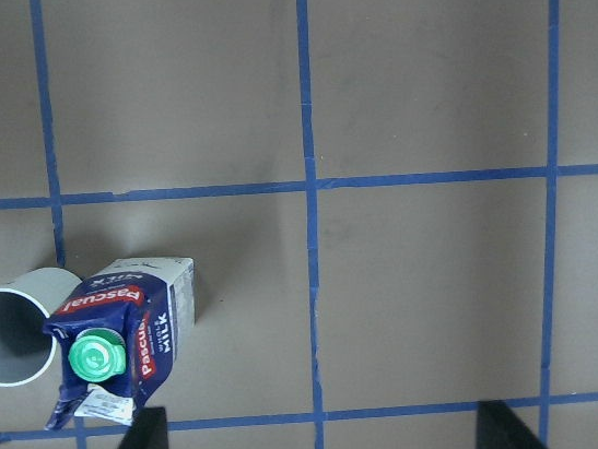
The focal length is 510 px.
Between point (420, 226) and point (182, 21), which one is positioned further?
point (420, 226)

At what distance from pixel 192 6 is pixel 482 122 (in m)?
0.295

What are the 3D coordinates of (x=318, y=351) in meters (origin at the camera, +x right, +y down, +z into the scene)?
(0.020, 0.129, 0.515)

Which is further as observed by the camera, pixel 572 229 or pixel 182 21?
pixel 572 229

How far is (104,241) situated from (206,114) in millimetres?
158

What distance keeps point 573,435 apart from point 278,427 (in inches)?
12.52

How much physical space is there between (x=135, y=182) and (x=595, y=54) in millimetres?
459

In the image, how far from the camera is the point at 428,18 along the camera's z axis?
478 mm

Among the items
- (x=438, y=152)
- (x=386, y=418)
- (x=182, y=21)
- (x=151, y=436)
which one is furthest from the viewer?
(x=386, y=418)

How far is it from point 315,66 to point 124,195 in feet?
0.720

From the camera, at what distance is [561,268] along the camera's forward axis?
1.707 feet

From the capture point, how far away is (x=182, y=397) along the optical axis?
0.512 meters

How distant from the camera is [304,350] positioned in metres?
0.514

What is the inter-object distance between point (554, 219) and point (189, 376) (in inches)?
15.77

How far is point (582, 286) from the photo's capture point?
0.524 m

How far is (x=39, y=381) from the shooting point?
50.1 centimetres

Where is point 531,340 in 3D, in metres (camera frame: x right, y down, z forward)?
(0.241, 0.120, 0.529)

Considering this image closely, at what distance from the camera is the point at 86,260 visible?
48.8 cm

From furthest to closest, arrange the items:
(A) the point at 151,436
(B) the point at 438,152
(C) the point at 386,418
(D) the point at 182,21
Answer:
(C) the point at 386,418
(B) the point at 438,152
(D) the point at 182,21
(A) the point at 151,436

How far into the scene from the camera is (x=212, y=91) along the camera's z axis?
0.474 meters

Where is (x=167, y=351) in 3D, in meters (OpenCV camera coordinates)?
(-0.101, 0.098, 0.386)

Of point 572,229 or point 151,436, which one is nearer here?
point 151,436

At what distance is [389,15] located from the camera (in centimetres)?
47.5
